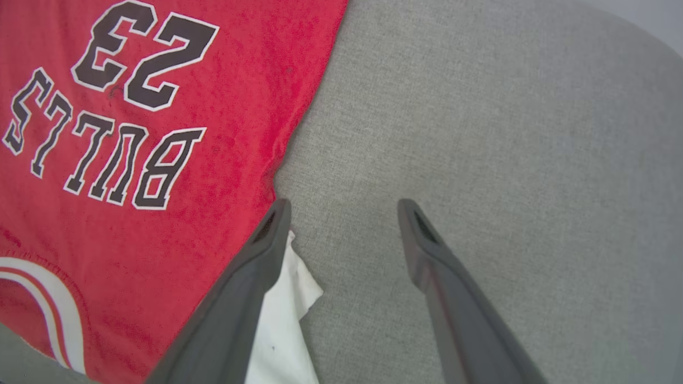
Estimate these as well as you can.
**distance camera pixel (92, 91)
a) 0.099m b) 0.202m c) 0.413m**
b

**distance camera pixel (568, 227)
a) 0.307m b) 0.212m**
b

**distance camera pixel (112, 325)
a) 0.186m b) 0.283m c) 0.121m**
a

